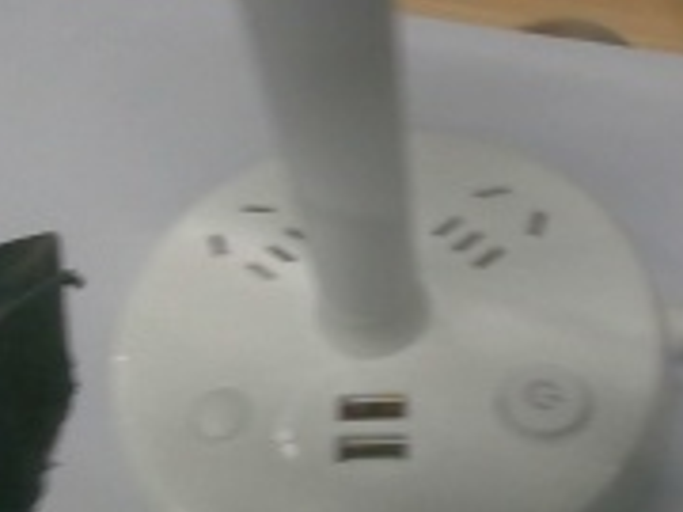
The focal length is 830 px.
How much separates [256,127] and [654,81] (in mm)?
123

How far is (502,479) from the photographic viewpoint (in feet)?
0.489

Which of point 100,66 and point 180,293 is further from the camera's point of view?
point 100,66

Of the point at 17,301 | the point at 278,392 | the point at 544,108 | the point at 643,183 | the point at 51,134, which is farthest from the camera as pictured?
the point at 51,134

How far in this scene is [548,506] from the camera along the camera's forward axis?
0.145m

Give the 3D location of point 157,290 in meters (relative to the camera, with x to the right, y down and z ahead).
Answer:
(-0.042, 0.008, 0.187)

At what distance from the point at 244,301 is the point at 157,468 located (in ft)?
0.135

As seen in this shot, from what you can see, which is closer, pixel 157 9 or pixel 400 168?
pixel 400 168

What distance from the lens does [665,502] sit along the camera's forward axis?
17.3cm

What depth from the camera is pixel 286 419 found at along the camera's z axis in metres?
0.162

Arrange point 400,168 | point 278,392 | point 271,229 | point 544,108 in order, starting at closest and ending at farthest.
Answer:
1. point 400,168
2. point 278,392
3. point 271,229
4. point 544,108

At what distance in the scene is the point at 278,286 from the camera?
0.600ft

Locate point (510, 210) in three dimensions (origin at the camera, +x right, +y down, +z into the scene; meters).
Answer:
(0.038, -0.010, 0.189)

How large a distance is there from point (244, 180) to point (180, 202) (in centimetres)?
4.8

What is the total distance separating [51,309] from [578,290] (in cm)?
11.7

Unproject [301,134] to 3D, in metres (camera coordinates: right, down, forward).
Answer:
(-0.006, -0.019, 0.128)

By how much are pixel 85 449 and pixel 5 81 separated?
16.5 centimetres

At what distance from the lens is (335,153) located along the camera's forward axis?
130 millimetres

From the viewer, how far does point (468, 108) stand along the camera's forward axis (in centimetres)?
25.6

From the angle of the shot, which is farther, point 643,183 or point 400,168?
point 643,183

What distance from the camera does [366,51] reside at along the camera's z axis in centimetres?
11.7

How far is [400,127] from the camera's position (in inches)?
5.20

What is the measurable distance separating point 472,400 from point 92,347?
0.108m
